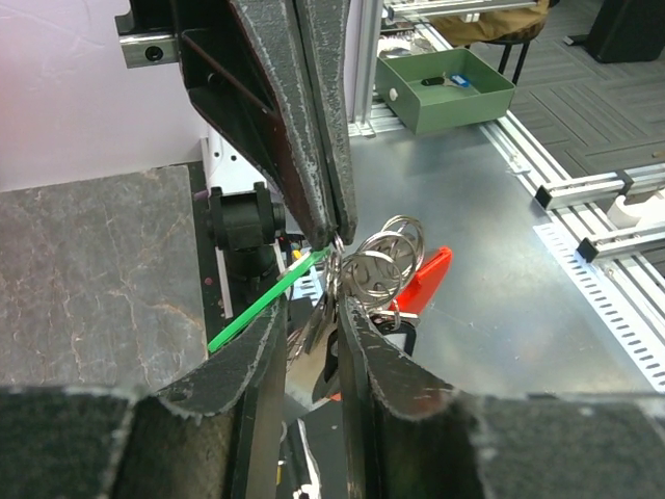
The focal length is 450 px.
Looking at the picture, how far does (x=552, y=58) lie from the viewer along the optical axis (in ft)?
8.90

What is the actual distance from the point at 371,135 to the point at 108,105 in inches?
17.41

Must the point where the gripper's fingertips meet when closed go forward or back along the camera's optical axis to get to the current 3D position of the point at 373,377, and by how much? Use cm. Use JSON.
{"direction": "back", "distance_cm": 6.7}

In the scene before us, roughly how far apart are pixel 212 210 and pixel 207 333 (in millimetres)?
160

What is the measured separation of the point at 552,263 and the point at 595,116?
2079 millimetres

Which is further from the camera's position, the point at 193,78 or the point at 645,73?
the point at 645,73

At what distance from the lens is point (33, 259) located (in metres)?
0.61

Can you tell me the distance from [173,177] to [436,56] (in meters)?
0.57

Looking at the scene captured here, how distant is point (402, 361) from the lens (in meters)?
0.09

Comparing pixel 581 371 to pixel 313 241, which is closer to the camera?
pixel 313 241

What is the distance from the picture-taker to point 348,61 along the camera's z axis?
2.495 ft

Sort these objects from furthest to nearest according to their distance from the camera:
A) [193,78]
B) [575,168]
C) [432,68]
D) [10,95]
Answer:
1. [575,168]
2. [432,68]
3. [10,95]
4. [193,78]

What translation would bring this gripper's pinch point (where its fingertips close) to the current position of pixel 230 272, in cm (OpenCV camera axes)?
(-12.9, 1.2, 44.0)

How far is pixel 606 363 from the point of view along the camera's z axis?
0.54m

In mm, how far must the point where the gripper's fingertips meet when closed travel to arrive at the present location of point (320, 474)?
363

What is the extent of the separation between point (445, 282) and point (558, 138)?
1897 mm

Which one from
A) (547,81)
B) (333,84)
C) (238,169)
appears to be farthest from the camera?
(547,81)

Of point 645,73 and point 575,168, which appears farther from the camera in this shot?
point 645,73

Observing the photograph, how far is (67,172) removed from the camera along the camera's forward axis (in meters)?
0.75

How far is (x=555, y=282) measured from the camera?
2.026ft

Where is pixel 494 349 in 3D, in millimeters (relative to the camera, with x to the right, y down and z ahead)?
(195, 121, 547)

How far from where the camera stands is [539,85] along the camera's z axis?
2487 millimetres

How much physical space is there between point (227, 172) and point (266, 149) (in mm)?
361

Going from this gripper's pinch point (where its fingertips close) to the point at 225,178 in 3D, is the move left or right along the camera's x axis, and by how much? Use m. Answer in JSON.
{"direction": "left", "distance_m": 0.109}

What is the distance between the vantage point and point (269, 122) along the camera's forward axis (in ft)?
0.41

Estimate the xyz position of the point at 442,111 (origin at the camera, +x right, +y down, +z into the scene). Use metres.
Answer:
(0.190, -0.240, 0.787)

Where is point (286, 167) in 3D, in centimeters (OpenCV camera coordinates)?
(-1.3, -2.3, 12.4)
